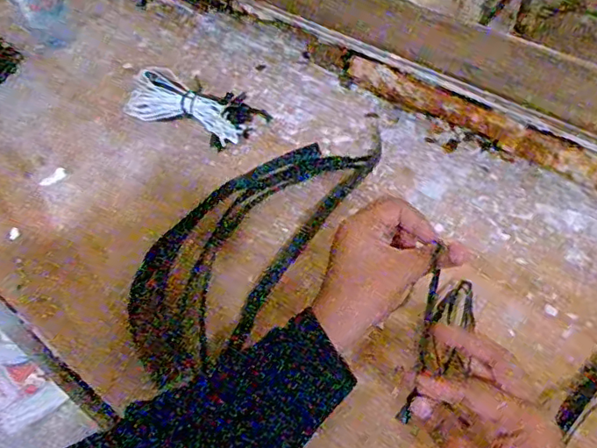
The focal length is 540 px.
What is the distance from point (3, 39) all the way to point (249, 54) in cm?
34.7

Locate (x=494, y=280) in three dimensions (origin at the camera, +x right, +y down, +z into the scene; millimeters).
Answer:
(181, 52, 493)

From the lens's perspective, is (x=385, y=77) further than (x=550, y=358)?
Yes

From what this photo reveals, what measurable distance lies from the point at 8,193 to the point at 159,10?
39.8cm

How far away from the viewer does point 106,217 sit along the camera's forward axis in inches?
23.04

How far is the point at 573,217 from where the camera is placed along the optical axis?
531 millimetres

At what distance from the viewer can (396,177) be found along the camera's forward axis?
0.58m

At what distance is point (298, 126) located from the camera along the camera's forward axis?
0.64m

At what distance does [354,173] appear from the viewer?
0.58 meters

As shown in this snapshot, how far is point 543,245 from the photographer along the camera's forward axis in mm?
514

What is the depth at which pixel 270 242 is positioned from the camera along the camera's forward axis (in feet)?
1.74

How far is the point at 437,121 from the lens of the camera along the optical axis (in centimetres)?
61.8

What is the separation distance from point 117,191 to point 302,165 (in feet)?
0.68

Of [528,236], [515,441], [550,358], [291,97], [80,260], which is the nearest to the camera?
[515,441]

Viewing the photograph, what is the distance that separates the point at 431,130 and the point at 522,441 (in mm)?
348

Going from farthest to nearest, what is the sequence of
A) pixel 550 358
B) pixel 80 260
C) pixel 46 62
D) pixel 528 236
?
pixel 46 62 → pixel 80 260 → pixel 528 236 → pixel 550 358

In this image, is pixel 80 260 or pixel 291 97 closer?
pixel 80 260

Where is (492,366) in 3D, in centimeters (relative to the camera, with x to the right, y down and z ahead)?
(15.8, 11.6, 43.5)

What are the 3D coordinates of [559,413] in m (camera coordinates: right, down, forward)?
(0.203, 0.147, 0.413)

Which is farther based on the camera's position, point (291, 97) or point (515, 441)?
point (291, 97)

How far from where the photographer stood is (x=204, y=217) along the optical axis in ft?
1.75

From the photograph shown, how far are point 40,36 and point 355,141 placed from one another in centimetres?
49.7

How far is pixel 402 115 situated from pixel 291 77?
0.16 m
